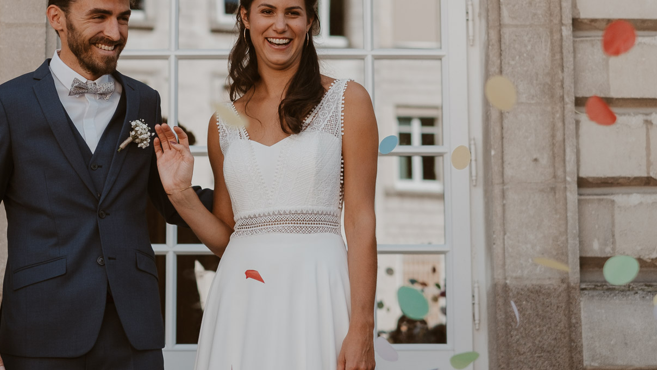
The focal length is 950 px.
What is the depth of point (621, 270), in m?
3.19
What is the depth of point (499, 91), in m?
3.74
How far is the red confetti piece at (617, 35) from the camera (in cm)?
384.0
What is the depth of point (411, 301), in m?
3.09
